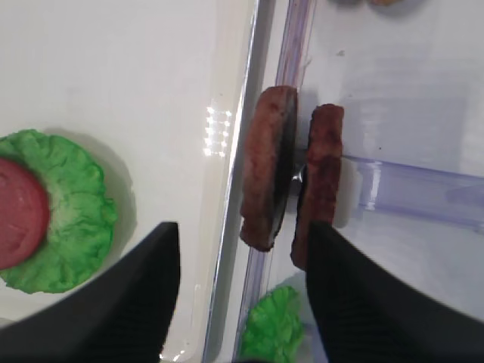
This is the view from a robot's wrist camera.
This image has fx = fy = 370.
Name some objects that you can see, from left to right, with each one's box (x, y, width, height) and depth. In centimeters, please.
green toy lettuce: [0, 130, 117, 163]; 26.3 cm
white tray: [0, 0, 254, 361]; 26.2 cm
red toy tomato slice: [0, 158, 50, 111]; 26.0 cm
green toy lettuce: [240, 286, 64, 77]; 25.4 cm
brown toy food: [240, 86, 57, 166]; 16.9 cm
brown toy food: [291, 104, 53, 166]; 16.1 cm

